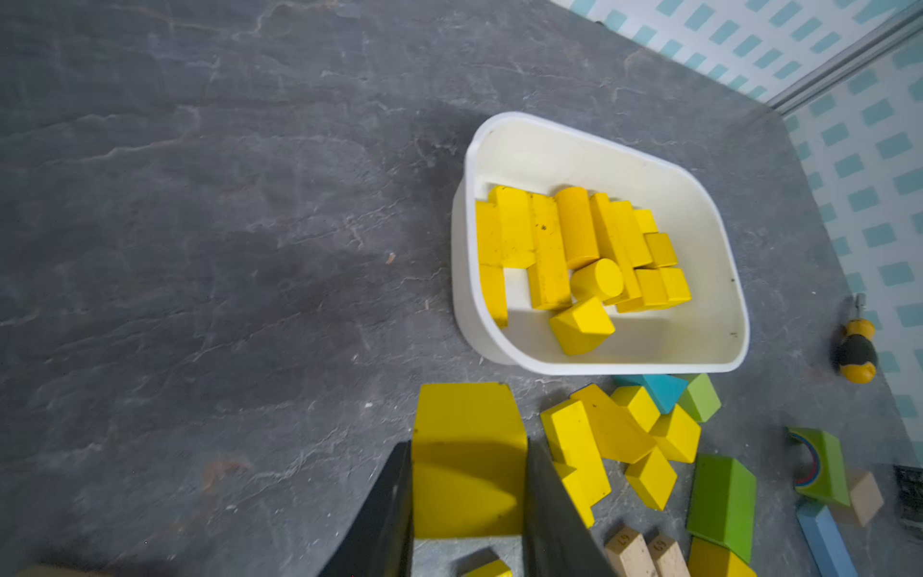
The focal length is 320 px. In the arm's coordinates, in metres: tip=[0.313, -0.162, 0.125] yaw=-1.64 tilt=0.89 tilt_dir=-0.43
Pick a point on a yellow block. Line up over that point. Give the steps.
Yellow block: pixel (467, 434)
Going straight down, the gripper lands at: (465, 462)
Offset right in the picture ≈ -0.007 m
Offset up in the picture ≈ 0.009 m
Picture right, in the arm's axes = (cos(yaw), sin(yaw)) = (cos(-1.64), sin(-1.64)) = (-0.069, -0.998)
Picture up, in the arm's axes = (-sin(yaw), cos(yaw)) = (0.998, -0.069)
Move = offset right × picture right + offset up × picture up = -0.007 × (-0.069, -0.998) + 0.009 × (0.998, -0.069) = (0.009, 0.006) m
New position = tip + move = (0.313, -0.162) + (0.009, 0.006) = (0.322, -0.156) m
Length of the move = √(0.009² + 0.006²) = 0.011 m
Lined up to begin with (within 0.02 m)? 0.011 < 0.02, so yes
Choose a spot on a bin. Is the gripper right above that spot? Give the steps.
Bin: pixel (600, 145)
Going straight down, the gripper lands at: (465, 462)
Offset right in the picture ≈ 0.131 m
Offset up in the picture ≈ 0.189 m
Picture right, in the arm's axes = (cos(yaw), sin(yaw)) = (cos(-1.64), sin(-1.64)) = (-0.069, -0.998)
Picture up, in the arm's axes = (-sin(yaw), cos(yaw)) = (0.998, -0.069)
Move = offset right × picture right + offset up × picture up = 0.131 × (-0.069, -0.998) + 0.189 × (0.998, -0.069) = (0.180, -0.144) m
New position = tip + move = (0.313, -0.162) + (0.180, -0.144) = (0.493, -0.306) m
Length of the move = √(0.180² + (-0.144)²) = 0.231 m
Lined up (within 0.02 m)? 0.231 ≥ 0.02, so no
